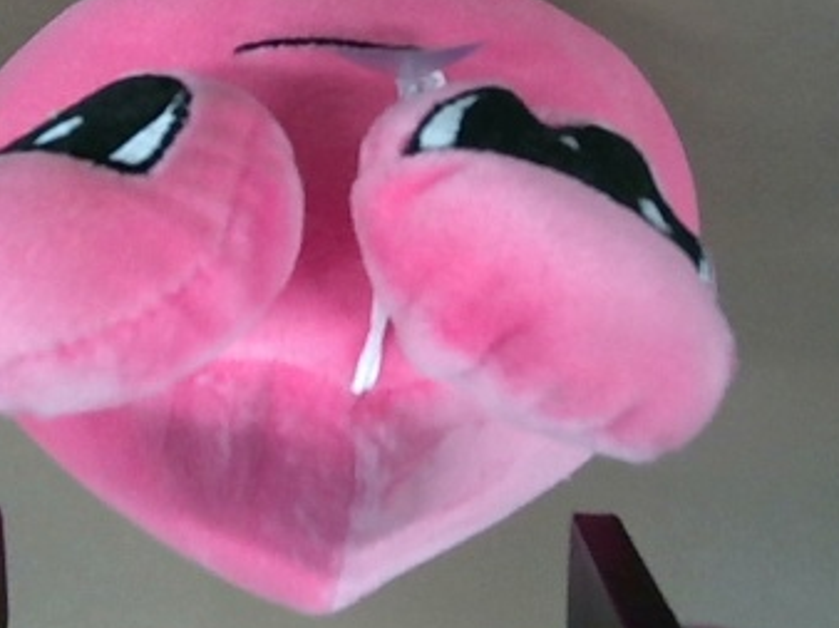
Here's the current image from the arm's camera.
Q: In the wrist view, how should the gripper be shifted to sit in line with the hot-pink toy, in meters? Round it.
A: Right by 0.00 m and up by 0.05 m.
